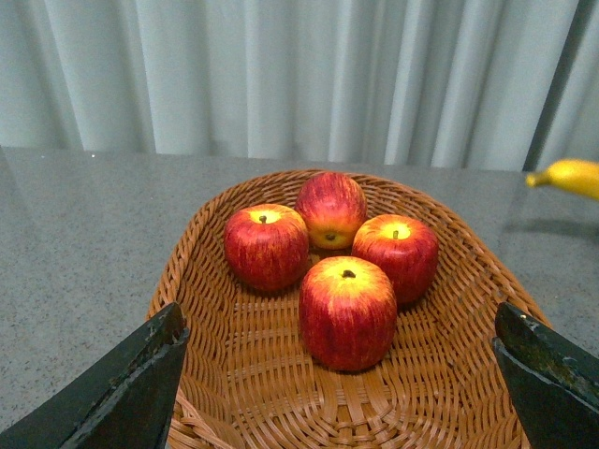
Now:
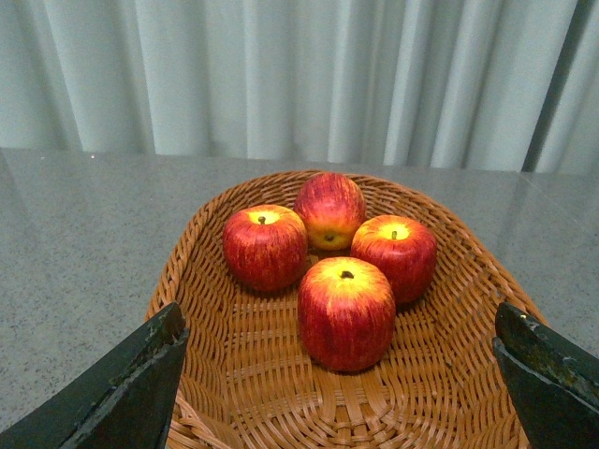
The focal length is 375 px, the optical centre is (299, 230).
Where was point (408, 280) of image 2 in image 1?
[410, 279]
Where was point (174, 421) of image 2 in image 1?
[176, 420]
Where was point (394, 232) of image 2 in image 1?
[396, 231]
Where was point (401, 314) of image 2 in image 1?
[403, 314]
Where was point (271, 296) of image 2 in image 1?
[272, 296]
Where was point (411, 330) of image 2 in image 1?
[412, 330]
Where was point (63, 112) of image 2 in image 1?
[63, 111]
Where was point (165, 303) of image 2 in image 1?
[166, 302]
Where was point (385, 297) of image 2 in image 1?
[386, 297]
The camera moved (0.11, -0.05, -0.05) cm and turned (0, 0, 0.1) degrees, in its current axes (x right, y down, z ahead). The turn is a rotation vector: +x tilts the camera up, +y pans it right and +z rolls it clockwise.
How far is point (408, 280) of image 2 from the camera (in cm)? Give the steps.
In image 1: (410, 279)
Lens distortion: small
Corrected for the turn = (410, 279) rotated by (0, 0, -0.1) degrees = (410, 279)
Parallax in x = 410 - 408 = 2 px, too small to triangulate
Depth ≈ 28.1 cm
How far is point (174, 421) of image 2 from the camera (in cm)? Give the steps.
In image 1: (176, 420)
Lens distortion: small
Corrected for the turn = (176, 420) rotated by (0, 0, -0.1) degrees = (176, 420)
Parallax in x = 176 - 174 = 2 px, too small to triangulate
Depth ≈ 16.7 cm
